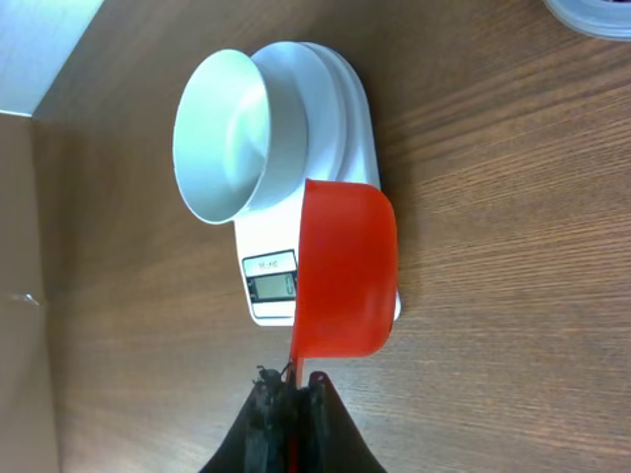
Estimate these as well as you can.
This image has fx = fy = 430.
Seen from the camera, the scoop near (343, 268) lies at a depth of 10 centimetres.
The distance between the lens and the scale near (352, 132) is 29 centimetres.
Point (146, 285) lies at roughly 57 centimetres from the camera.
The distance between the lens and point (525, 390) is 24 centimetres.
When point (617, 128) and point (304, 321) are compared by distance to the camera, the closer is point (304, 321).
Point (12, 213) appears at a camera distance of 89 centimetres.
